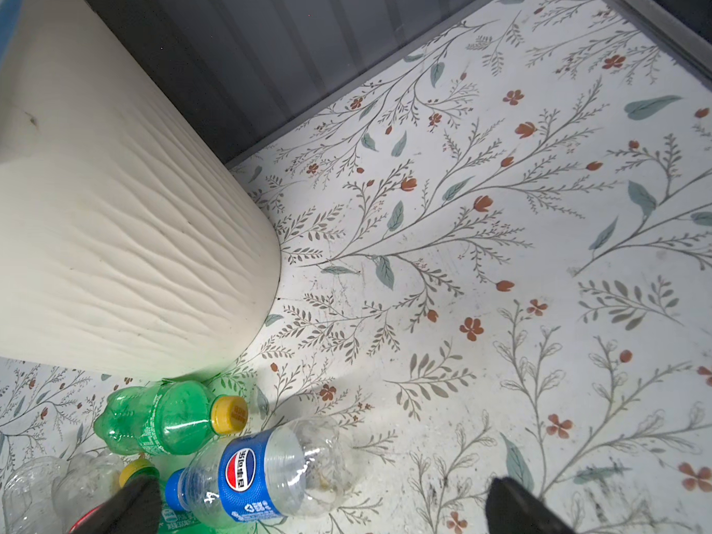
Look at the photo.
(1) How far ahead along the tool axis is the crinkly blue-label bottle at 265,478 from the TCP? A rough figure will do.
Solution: Something like 10 centimetres.
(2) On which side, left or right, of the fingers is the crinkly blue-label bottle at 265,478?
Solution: Left!
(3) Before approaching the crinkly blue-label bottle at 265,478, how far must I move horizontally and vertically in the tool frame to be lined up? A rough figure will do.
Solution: It's 4 centimetres left and 12 centimetres down.
